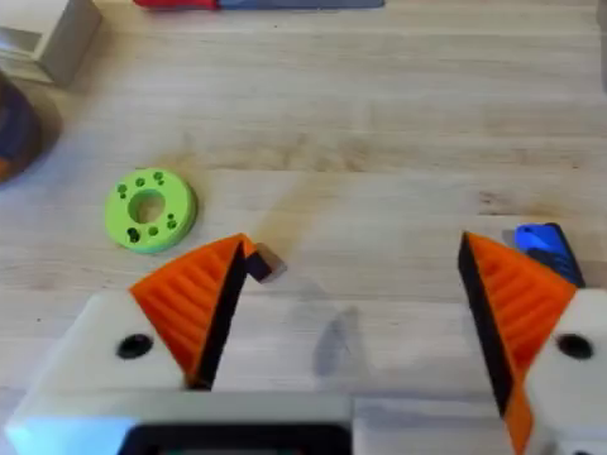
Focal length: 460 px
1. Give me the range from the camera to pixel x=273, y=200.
roughly 19.5 in
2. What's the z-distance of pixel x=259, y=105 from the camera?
roughly 21.0 in
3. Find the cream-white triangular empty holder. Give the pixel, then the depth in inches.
no cream-white triangular empty holder visible
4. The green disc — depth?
roughly 19.8 in
